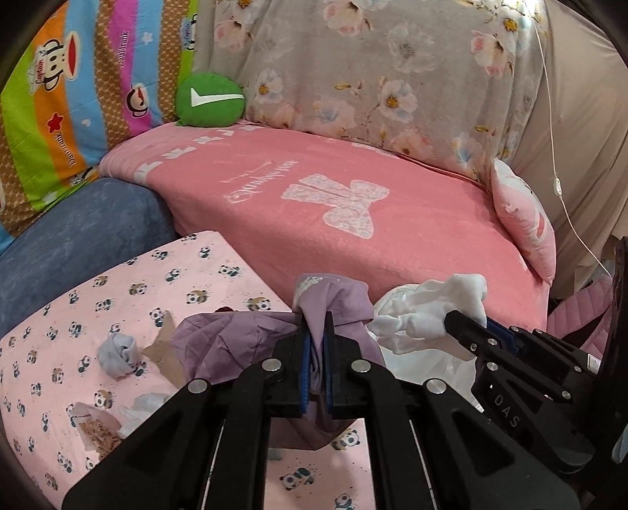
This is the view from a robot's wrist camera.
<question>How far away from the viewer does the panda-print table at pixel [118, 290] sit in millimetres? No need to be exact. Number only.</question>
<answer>303</answer>
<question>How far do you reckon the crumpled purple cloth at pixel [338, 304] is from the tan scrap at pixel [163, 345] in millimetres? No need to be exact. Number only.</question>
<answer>259</answer>
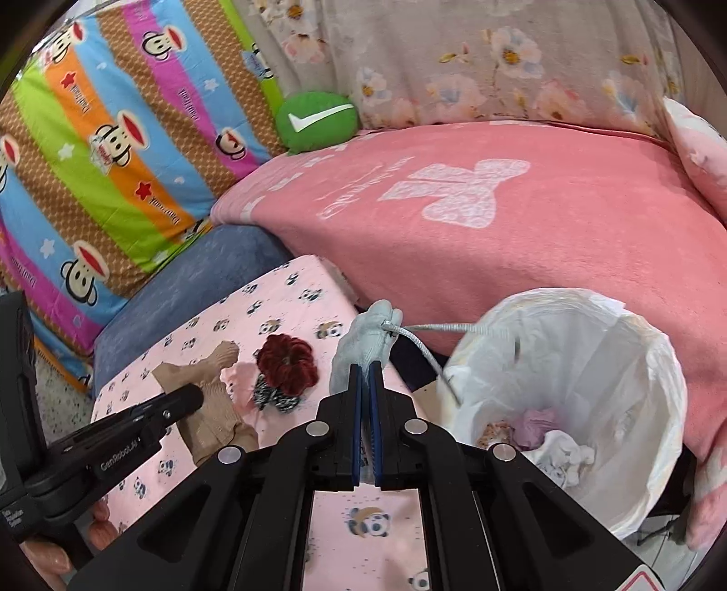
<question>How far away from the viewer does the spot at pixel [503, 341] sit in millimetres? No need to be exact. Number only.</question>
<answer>272</answer>
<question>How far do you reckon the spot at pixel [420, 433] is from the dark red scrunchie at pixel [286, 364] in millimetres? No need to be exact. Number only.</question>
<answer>225</answer>
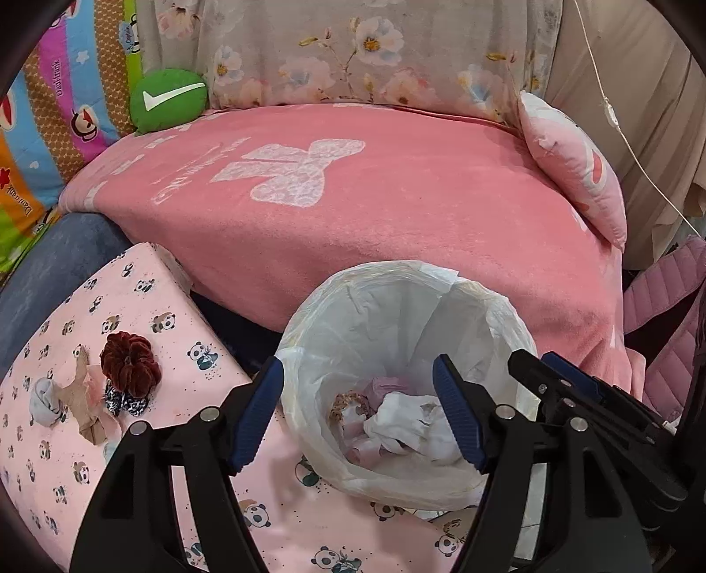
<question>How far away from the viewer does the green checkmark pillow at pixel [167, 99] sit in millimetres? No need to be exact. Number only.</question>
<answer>656</answer>
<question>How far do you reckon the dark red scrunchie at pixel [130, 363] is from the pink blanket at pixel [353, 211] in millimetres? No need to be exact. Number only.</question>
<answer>309</answer>
